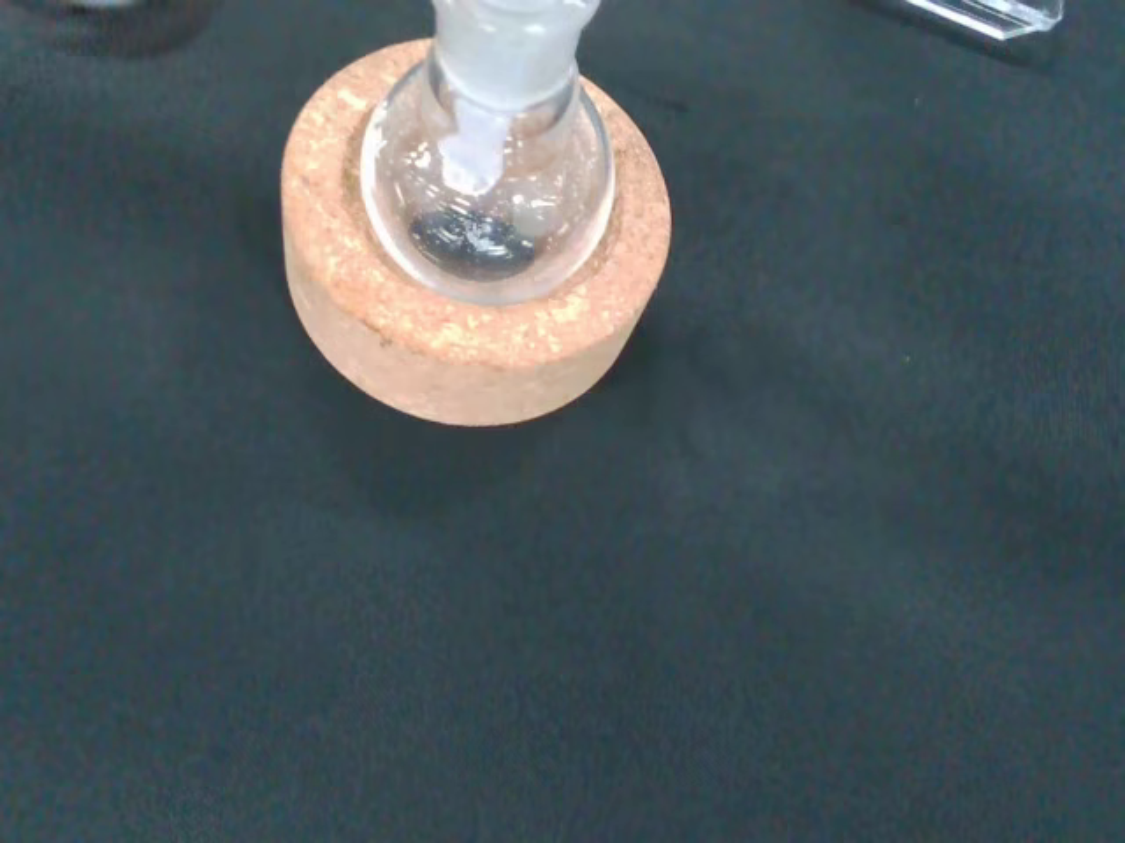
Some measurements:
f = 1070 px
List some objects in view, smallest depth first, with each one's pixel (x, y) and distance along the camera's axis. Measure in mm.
1. clear glass flask: [487, 172]; 196 mm
2. cork ring stand: [424, 353]; 201 mm

